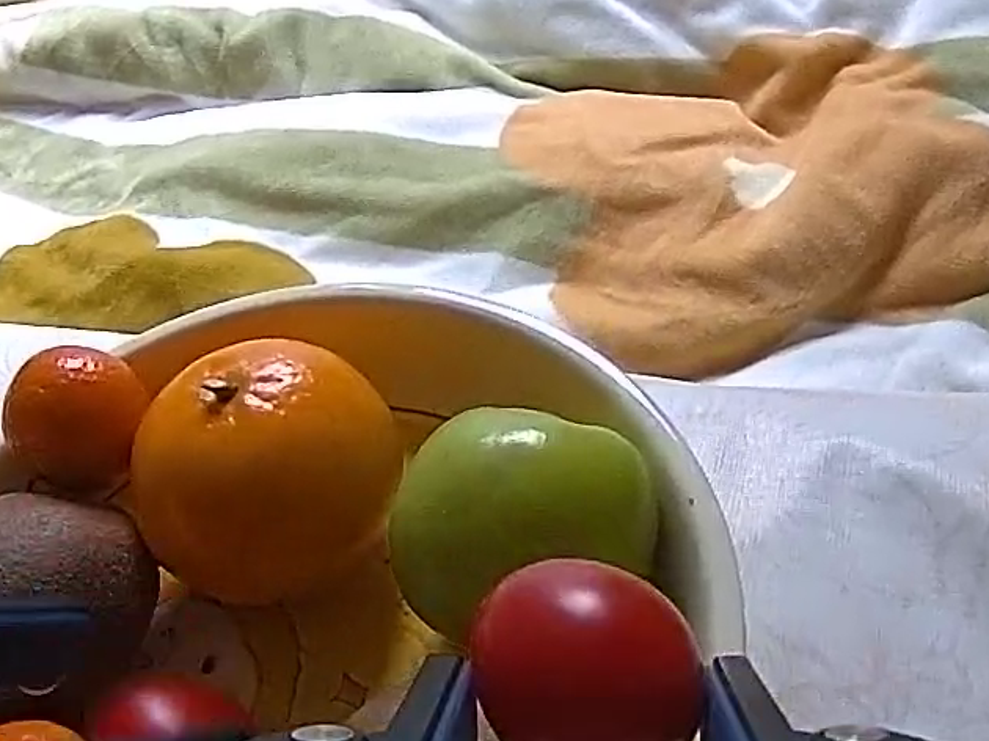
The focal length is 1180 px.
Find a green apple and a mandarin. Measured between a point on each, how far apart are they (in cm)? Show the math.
Green apple: at (504, 485), depth ≈ 22.3 cm
Mandarin: at (269, 457), depth ≈ 23.8 cm
Gap in the image plane ≈ 5.0 cm
Depth gap = 23.8 - 22.3 = 1.5 cm
Distance = sqrt(gap in the image plane^2 + depth gap^2) = sqrt(5.0^2 + 1.5^2) = 5.2 cm
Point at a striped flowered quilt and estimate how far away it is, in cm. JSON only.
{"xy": [975, 54], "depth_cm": 61.8}
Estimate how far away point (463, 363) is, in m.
0.281
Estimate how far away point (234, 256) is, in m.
0.634
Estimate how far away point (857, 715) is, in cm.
23.7
